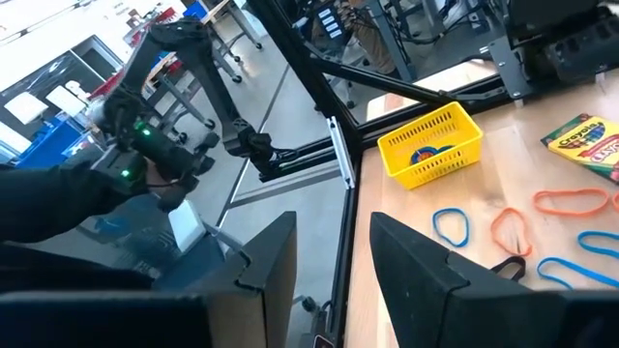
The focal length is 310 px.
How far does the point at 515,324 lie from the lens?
0.144 ft

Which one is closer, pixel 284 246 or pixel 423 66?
pixel 284 246

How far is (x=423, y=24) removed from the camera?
2510mm

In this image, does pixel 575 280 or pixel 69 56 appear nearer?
pixel 575 280

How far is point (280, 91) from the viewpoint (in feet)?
12.313

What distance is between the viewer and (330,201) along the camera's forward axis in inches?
75.50

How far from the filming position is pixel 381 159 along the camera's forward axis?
640mm

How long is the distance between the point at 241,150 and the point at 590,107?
0.643 m

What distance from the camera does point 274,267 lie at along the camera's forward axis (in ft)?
0.219

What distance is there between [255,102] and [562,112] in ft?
11.985

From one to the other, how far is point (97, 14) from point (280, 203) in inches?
154.47

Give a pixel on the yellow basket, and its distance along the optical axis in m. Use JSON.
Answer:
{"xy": [464, 130], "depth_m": 0.534}

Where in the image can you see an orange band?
[571, 201]

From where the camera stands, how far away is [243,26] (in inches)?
205.10

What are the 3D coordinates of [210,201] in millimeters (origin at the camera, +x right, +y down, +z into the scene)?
(-878, 265, 2822)

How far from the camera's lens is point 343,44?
6.411 feet

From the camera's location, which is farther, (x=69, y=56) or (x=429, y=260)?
(x=69, y=56)

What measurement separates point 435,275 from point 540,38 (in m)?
0.573

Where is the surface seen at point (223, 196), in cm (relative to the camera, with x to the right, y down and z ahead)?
(-73.4, 21.5, 274.0)
